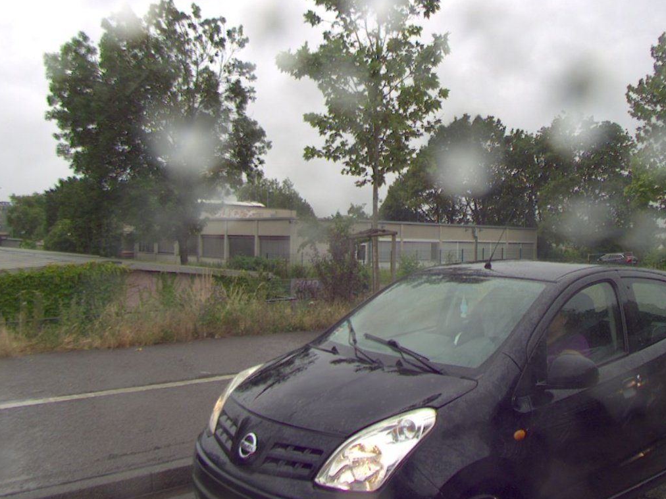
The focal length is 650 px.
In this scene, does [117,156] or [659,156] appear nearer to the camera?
[659,156]

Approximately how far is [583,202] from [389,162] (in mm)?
64139

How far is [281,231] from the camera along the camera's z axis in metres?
48.2

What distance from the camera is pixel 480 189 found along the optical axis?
7130 centimetres

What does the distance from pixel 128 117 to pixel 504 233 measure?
40343 mm

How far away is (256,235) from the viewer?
50691 mm

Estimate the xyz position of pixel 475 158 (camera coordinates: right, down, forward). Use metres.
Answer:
(15.69, -9.68, 71.06)

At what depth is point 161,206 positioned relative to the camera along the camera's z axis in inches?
1330

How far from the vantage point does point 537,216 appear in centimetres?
7308

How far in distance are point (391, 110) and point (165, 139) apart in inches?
944

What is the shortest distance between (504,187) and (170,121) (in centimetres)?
4482

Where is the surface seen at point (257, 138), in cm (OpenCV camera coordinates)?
(-437, -623, 3816)

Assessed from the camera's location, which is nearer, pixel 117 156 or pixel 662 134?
pixel 662 134

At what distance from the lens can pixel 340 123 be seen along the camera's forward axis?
12869 millimetres

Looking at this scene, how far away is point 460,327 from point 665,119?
710 inches

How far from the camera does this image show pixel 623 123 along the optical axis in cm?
6375

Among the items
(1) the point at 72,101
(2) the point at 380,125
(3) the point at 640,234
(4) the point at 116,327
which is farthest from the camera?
(3) the point at 640,234

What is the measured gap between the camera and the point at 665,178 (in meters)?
19.1

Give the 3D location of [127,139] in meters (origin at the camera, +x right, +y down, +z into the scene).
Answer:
(-10.10, -5.23, 32.55)

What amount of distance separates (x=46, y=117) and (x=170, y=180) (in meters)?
6.86

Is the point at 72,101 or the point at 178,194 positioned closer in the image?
the point at 72,101

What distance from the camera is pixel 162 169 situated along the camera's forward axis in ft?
109

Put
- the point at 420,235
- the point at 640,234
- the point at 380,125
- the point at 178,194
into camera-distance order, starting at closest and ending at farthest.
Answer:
1. the point at 380,125
2. the point at 178,194
3. the point at 420,235
4. the point at 640,234
